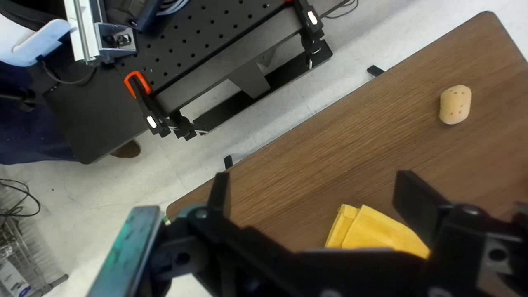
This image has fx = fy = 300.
The brown plushie appears at a camera distance of 44.9cm.
The physical length of the brown plushie comes to roughly 5.8cm.
